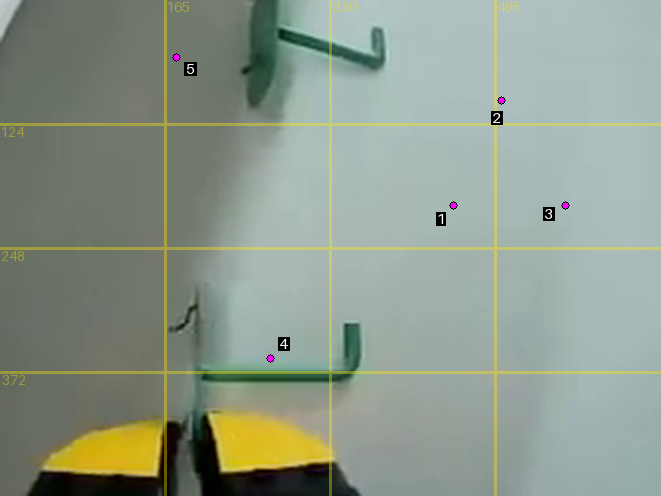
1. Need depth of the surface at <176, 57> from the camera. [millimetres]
about 140 millimeters
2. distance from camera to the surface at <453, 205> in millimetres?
about 150 millimeters
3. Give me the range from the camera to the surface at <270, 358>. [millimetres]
about 131 millimeters
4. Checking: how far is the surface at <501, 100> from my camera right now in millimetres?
about 161 millimeters
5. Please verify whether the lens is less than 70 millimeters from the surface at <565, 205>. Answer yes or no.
no
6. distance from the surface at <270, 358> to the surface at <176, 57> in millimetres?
about 91 millimeters
